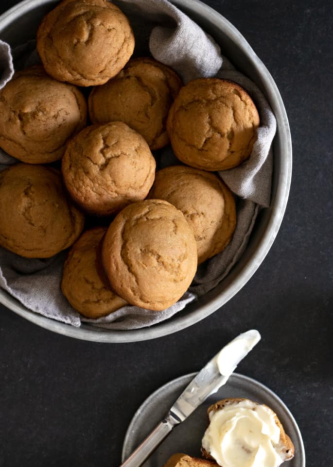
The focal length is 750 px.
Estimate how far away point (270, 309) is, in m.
0.63
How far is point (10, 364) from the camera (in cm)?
62.1
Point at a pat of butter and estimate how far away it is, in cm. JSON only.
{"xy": [236, 351], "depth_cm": 61.0}
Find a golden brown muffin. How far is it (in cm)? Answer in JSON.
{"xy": [149, 254], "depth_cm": 50.4}
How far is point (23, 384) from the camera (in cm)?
62.2
